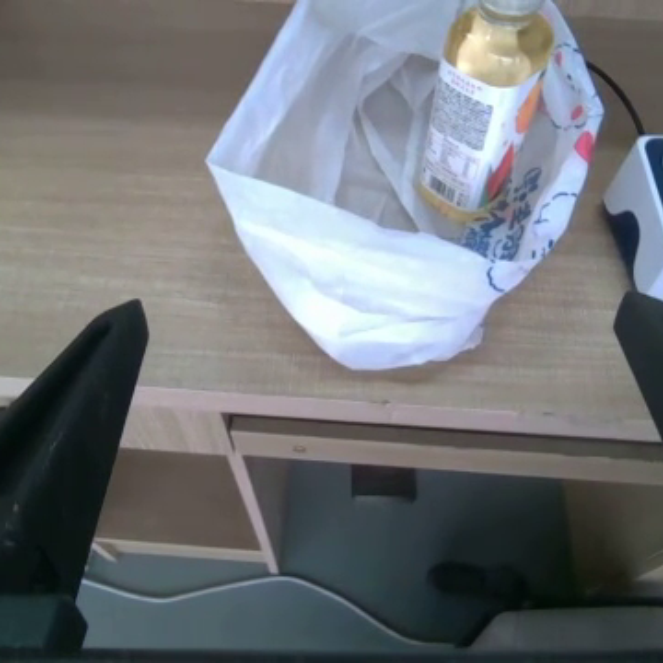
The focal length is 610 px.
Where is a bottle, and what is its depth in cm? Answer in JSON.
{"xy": [500, 39], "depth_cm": 35.2}
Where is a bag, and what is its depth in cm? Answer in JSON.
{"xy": [389, 277], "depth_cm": 35.1}
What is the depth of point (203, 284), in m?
0.426
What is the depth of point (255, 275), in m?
0.431
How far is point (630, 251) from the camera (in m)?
0.425
